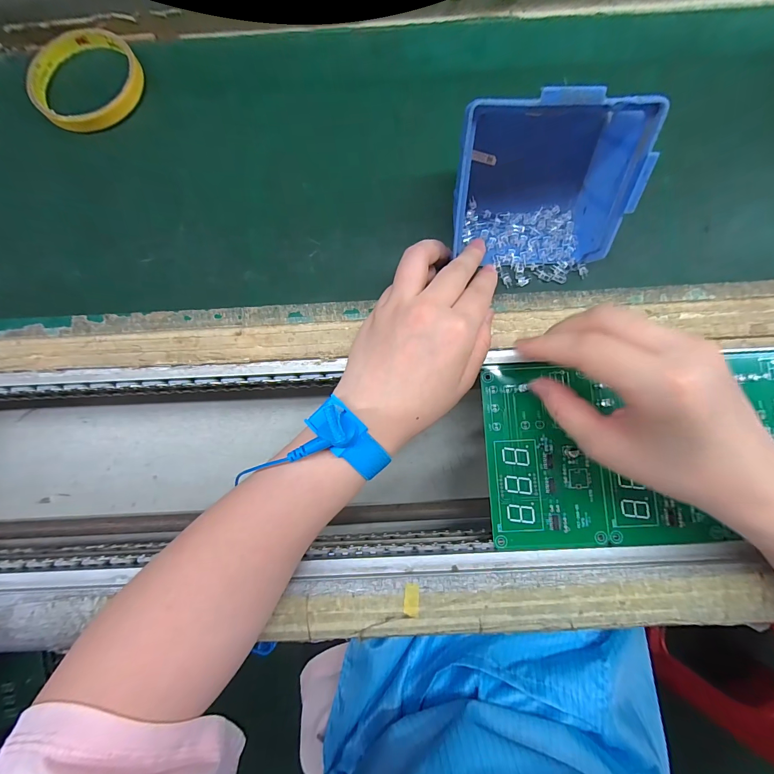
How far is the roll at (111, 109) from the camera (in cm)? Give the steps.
Endpoints: (25, 80), (144, 80)
Physical span ≈ 9.3 cm
Span in pixels = 144 − 25 = 119 px
Focal length ≈ 350 px
Distance = focal length × physical span ÷ span in pixels = 350 × 9.3 ÷ 119 = 27.4 cm
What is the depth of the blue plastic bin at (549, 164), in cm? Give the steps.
Endpoints: (457, 173), (651, 173)
Physical span ≈ 12.3 cm
Span in pixels = 651 − 457 = 194 px
Distance = focal length × physical span ÷ span in pixels = 350 × 12.3 ÷ 194 = 22.2 cm
